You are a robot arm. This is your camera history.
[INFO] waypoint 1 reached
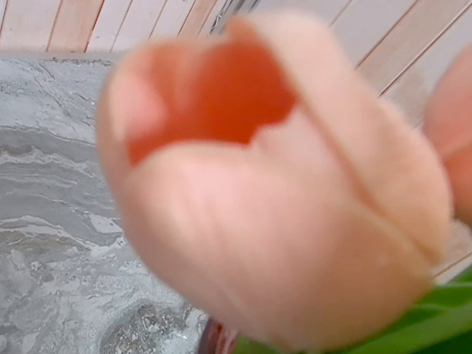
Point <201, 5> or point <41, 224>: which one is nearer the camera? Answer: Point <41, 224>
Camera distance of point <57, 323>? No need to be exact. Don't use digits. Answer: Thirty-one centimetres
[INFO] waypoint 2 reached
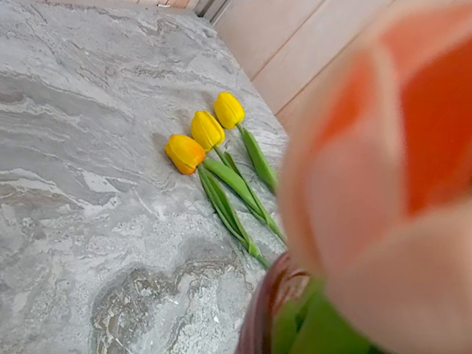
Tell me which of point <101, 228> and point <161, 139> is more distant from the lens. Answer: Point <161, 139>
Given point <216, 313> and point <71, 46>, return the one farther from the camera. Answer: Point <71, 46>
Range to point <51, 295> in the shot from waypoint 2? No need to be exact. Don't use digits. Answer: Thirty centimetres
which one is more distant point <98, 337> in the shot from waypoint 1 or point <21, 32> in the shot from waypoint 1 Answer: Point <21, 32> in the shot from waypoint 1
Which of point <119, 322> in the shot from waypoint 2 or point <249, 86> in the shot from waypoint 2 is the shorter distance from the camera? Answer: Point <119, 322> in the shot from waypoint 2
